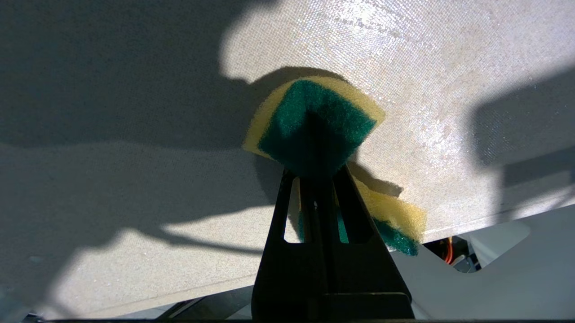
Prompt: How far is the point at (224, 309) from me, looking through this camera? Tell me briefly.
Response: I'd say 34.5 cm.

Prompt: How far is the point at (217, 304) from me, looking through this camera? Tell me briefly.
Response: I'd say 34.1 cm.

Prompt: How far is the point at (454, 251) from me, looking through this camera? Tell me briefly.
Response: I'd say 37.3 cm.

